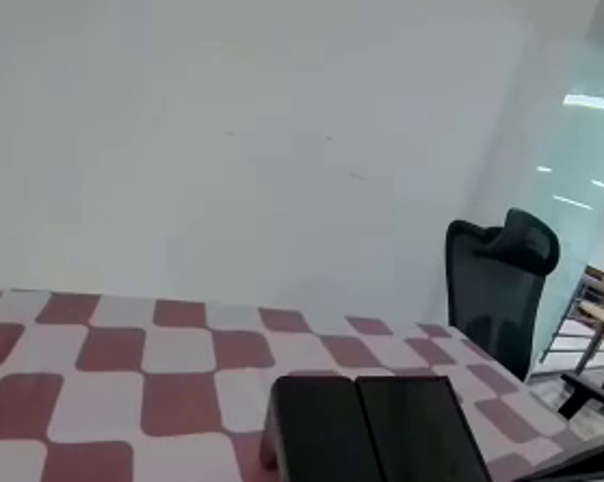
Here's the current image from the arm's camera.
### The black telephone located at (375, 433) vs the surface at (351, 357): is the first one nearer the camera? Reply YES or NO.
YES

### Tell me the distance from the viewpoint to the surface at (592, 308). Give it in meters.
1.914 meters

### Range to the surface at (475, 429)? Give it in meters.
0.282 meters

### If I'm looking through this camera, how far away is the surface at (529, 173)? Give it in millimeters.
1257 millimeters

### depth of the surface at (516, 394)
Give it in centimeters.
36.7 centimeters

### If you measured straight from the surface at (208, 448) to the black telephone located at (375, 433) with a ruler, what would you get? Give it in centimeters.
14.7 centimeters

